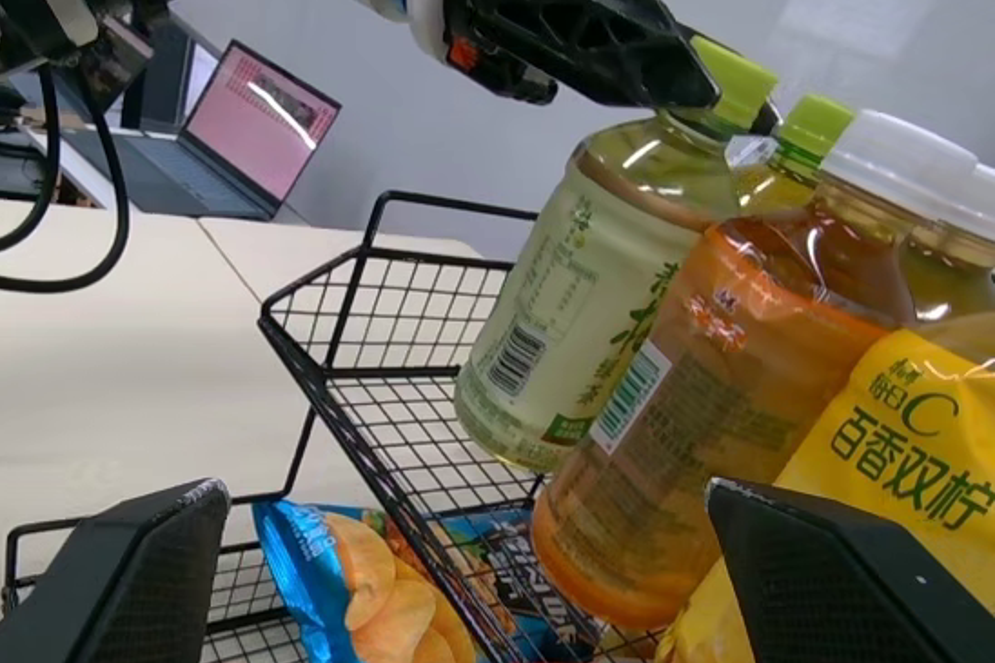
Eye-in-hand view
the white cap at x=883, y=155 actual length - 3cm
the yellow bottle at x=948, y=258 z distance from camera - 16cm
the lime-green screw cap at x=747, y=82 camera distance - 21cm
